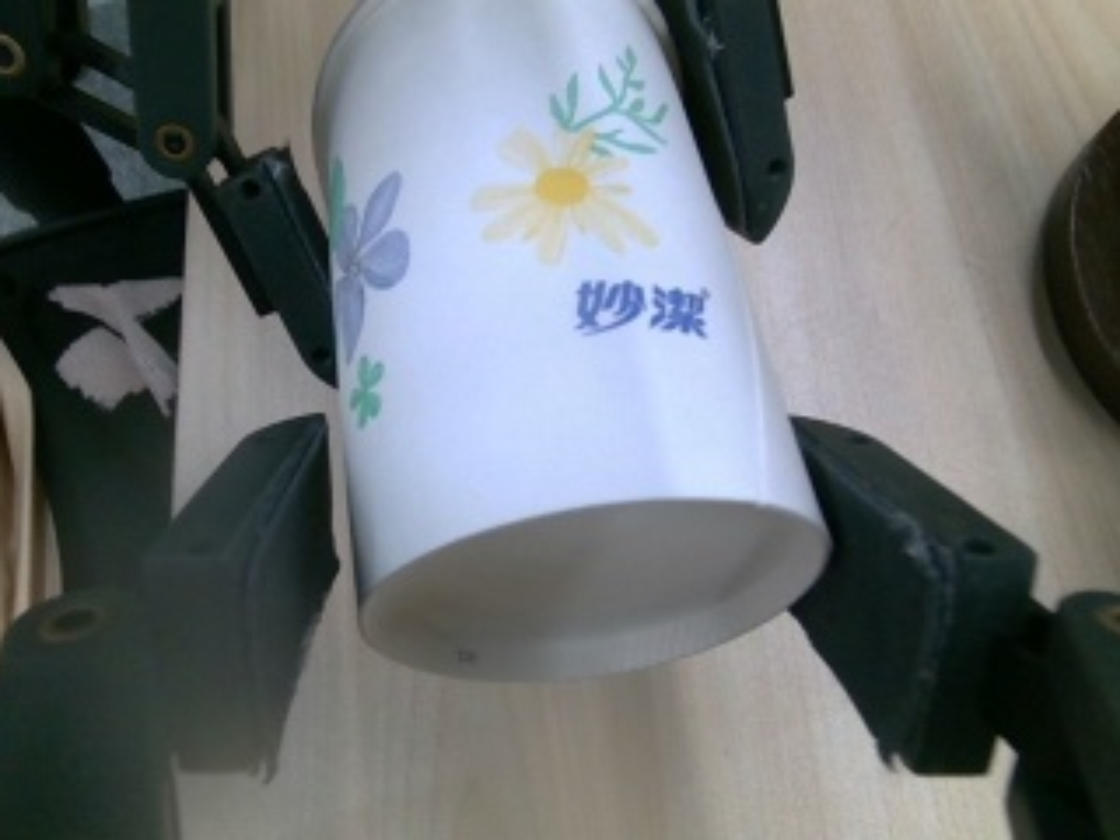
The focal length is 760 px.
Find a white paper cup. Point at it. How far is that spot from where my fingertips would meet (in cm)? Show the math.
Where the fingertips would meet: pixel (541, 463), depth: about 11.2 cm
White paper cup: pixel (589, 526), depth: about 6.1 cm
Forward = object depth - fingertip depth = 6.1 - 11.2 = -5.1 cm
Right of the fingertips: about 0.0 cm
Down from the fingertips: about 0.2 cm
Total distance = sqrt(forward^2 + right^2 + down^2) = sqrt((-5.1)^2 + 0.0^2 + 0.2^2) = 5.1 cm
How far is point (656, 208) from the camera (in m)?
0.071
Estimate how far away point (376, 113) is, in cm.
8.0
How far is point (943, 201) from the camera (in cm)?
17.3
